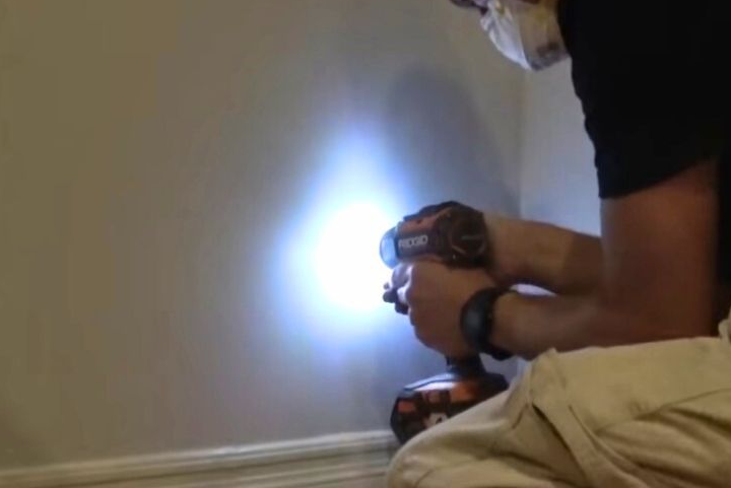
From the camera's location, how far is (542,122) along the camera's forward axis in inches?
84.8

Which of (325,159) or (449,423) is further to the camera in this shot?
(325,159)

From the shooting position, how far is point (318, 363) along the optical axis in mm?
1880

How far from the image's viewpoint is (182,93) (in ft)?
5.64

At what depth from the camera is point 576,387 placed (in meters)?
1.31

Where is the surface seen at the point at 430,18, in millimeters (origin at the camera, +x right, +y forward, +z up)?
(101, 2028, 348)

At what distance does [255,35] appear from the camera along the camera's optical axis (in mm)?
1793

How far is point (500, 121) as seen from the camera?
215 centimetres

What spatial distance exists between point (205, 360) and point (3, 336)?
282 millimetres

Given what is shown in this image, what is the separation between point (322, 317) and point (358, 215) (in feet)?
0.52

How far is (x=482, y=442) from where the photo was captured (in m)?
1.37

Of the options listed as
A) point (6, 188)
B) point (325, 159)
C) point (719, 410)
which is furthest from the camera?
point (325, 159)

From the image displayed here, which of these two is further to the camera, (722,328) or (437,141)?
(437,141)

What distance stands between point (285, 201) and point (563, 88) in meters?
0.55

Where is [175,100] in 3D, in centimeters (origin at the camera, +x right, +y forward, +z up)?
(-24, 171, 18)

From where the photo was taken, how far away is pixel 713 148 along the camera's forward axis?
128 cm

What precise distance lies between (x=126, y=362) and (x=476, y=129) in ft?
2.36

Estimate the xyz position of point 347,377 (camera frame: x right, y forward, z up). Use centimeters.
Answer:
(-2, 192, -19)

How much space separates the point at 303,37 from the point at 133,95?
0.95 ft

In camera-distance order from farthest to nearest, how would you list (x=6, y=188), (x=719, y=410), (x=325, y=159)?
(x=325, y=159)
(x=6, y=188)
(x=719, y=410)

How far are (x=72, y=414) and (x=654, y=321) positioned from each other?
728mm

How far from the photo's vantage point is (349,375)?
6.31 ft

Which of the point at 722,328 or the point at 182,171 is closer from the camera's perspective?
the point at 722,328
